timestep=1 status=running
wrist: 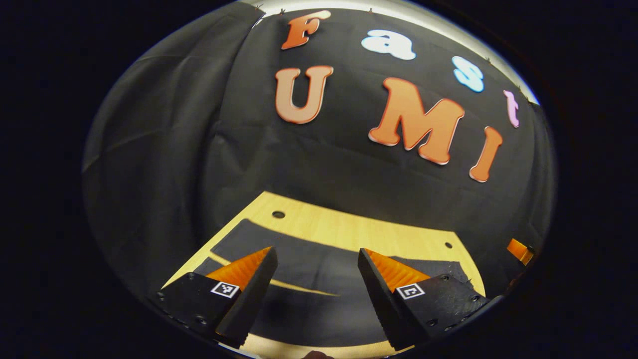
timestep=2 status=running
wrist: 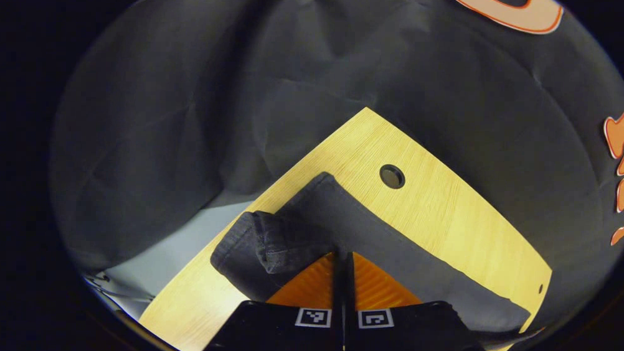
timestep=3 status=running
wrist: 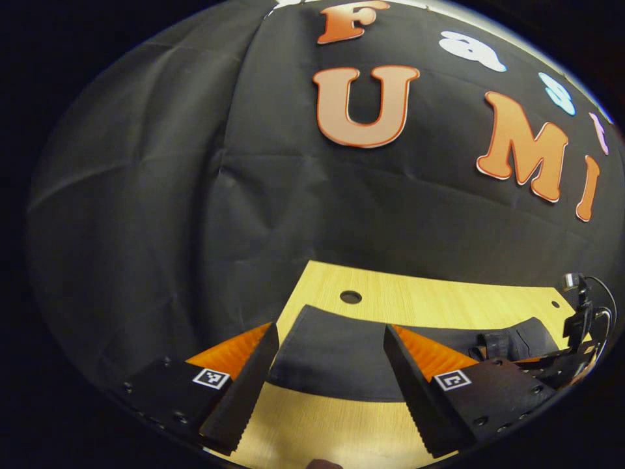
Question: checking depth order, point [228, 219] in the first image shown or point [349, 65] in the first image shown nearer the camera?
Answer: Between point [228, 219] in the first image shown and point [349, 65] in the first image shown, the one more in the foreground is point [349, 65] in the first image shown.

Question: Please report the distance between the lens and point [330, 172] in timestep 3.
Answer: Point [330, 172] in timestep 3 is at a depth of 62.1 cm.

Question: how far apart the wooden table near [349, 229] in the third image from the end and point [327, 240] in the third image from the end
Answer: The estimated distance from point [327, 240] in the third image from the end to the wooden table near [349, 229] in the third image from the end is 14.3 cm.

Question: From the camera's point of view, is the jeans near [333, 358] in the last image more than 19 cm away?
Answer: yes

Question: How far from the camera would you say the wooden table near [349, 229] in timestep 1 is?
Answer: The wooden table near [349, 229] in timestep 1 sits 70.6 cm from the camera.

